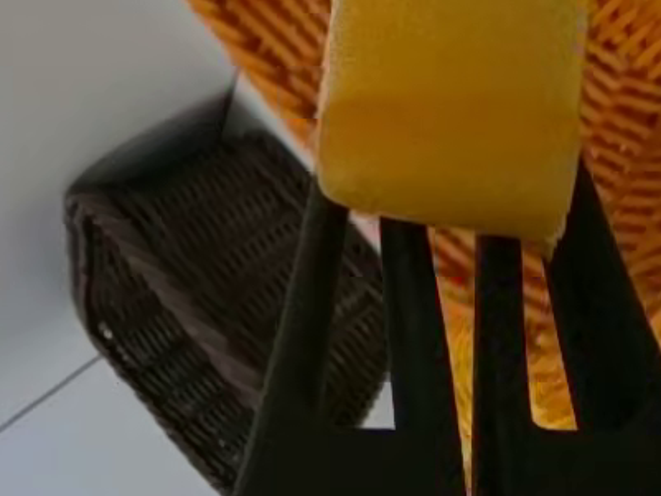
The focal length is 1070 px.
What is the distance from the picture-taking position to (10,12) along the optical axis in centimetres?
34.2

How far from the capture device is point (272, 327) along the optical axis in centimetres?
50.5

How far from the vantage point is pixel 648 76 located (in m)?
0.282

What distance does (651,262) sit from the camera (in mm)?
230

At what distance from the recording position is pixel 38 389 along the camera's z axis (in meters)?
0.928

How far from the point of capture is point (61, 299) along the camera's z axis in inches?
28.14

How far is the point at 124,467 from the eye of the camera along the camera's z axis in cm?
97.6

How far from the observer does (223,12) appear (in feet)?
0.996
